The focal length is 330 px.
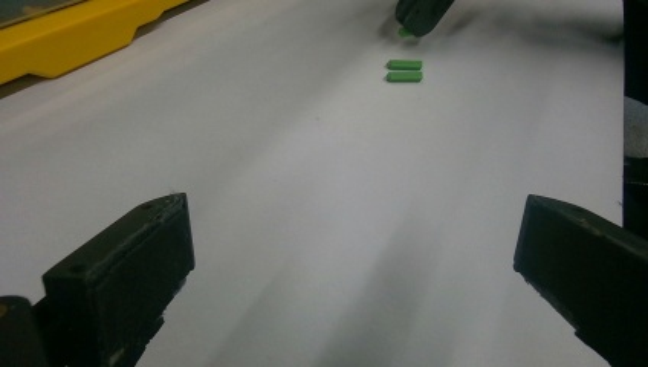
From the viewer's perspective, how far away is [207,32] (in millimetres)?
231

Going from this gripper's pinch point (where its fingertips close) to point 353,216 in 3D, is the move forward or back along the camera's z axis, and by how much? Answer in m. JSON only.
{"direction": "forward", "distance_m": 0.049}

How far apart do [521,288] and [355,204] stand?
0.086m

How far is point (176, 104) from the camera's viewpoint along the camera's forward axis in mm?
188

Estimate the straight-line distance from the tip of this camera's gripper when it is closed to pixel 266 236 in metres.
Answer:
0.053

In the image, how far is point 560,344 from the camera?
0.459 ft

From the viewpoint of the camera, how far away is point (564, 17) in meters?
0.334

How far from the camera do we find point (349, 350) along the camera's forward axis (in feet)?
0.415

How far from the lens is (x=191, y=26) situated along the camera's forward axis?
0.233 m

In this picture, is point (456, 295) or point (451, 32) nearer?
point (456, 295)

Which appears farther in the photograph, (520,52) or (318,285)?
(520,52)

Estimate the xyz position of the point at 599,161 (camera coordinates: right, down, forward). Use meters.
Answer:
(0.178, -0.015, 0.212)

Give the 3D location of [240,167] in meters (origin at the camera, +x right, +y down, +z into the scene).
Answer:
(-0.043, -0.008, 0.169)

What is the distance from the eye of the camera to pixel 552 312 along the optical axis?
148mm

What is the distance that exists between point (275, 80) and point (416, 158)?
0.331 feet

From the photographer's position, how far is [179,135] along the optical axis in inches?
6.89

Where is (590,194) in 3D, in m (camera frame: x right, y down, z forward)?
(0.157, 0.007, 0.194)

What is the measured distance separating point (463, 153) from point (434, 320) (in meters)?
0.103

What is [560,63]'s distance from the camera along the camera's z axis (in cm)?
27.8

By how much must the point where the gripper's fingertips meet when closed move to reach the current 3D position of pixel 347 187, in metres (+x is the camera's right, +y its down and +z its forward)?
(0.002, -0.006, 0.058)

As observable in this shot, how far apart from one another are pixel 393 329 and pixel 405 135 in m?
0.112

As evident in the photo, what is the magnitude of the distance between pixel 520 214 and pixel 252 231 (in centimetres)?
14.1

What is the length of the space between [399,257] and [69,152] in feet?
0.544

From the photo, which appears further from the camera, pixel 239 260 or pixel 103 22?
pixel 103 22

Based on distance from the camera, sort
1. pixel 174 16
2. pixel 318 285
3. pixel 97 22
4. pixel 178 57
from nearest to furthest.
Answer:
pixel 318 285 → pixel 97 22 → pixel 178 57 → pixel 174 16

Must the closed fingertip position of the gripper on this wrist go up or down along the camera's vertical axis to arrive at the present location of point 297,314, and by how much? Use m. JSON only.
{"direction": "down", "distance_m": 0.044}

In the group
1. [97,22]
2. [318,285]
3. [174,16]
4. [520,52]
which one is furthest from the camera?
[520,52]
